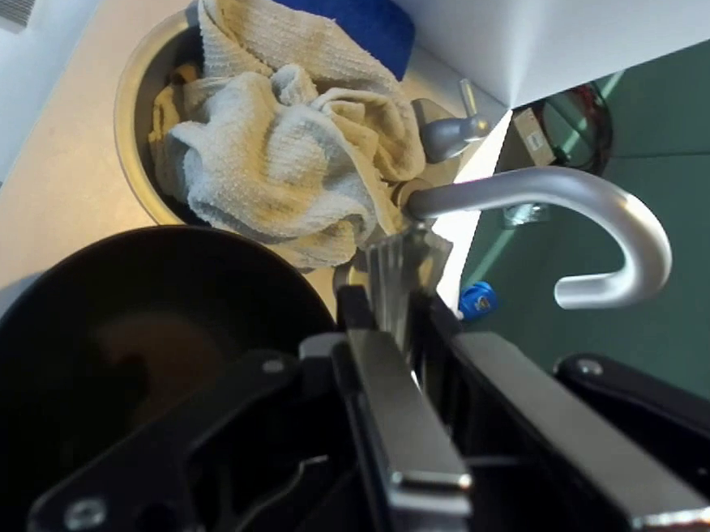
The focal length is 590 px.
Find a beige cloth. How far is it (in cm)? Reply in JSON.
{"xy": [292, 144], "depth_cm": 33.3}
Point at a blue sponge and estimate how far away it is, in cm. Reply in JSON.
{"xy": [365, 12], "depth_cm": 38.5}
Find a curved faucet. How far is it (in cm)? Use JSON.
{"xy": [562, 186], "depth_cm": 29.4}
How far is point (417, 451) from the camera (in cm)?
8.4
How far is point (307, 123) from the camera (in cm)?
32.7
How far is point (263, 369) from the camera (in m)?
0.114
